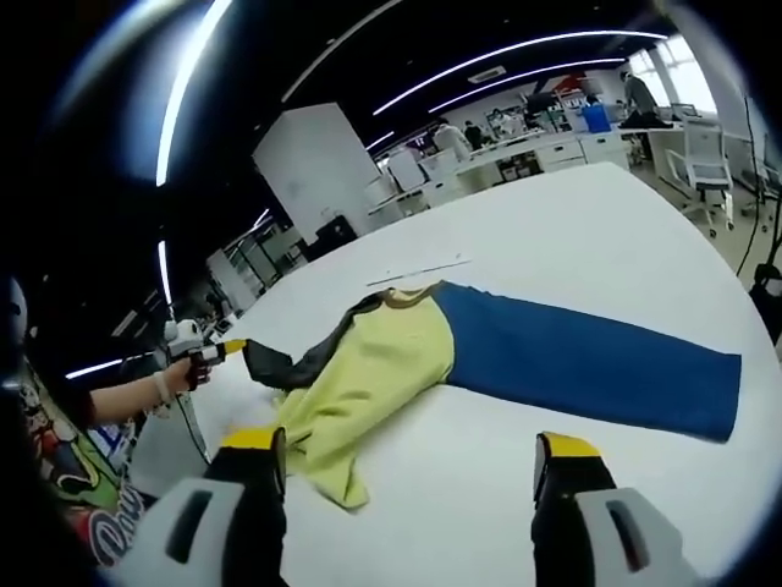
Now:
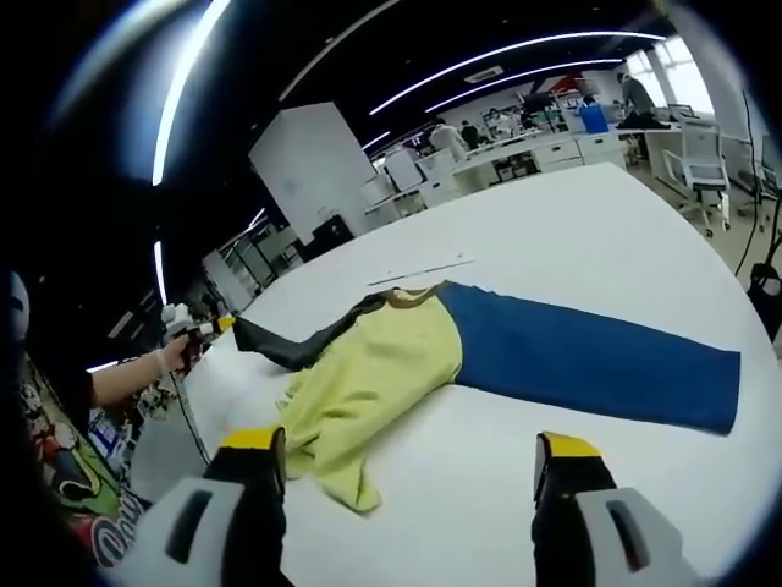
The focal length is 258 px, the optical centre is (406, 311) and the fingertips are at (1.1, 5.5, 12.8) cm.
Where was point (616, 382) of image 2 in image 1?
[610, 384]
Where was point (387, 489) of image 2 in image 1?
[375, 486]
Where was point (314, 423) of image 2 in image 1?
[308, 421]
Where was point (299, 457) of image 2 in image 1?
[293, 454]
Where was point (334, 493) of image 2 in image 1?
[324, 490]
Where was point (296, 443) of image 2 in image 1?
[290, 440]
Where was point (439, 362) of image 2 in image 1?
[431, 362]
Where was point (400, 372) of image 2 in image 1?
[393, 372]
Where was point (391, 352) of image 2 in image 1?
[386, 353]
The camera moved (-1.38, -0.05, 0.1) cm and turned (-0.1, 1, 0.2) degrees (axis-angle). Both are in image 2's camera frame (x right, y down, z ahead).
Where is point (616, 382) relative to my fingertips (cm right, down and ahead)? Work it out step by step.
Match in image 1: (610, 384)
Lens distortion: too large to triangulate
Depth by eye ≈ 16.1 cm
Right of the camera ≈ 18.0 cm
Down from the camera ≈ 6.0 cm
From the fingertips = (right, down, depth) - fingertips = (18.0, 6.0, 16.1) - (1.1, 5.5, 12.8) = (16.9, 0.5, 3.3) cm
If I closed now, would that point be between the fingertips? no
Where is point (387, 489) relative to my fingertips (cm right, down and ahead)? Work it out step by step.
Match in image 1: (375, 486)
Lens distortion: too large to triangulate
Depth by eye ≈ 19.6 cm
Right of the camera ≈ -1.8 cm
Down from the camera ≈ 16.3 cm
From the fingertips = (right, down, depth) - fingertips = (-1.8, 16.3, 19.6) - (1.1, 5.5, 12.8) = (-2.9, 10.8, 6.8) cm
If I closed now, would that point be between the fingertips? no
